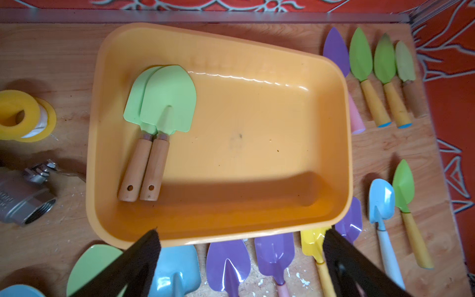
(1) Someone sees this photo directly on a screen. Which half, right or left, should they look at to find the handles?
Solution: Left.
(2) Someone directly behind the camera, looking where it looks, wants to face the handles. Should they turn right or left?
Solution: Left.
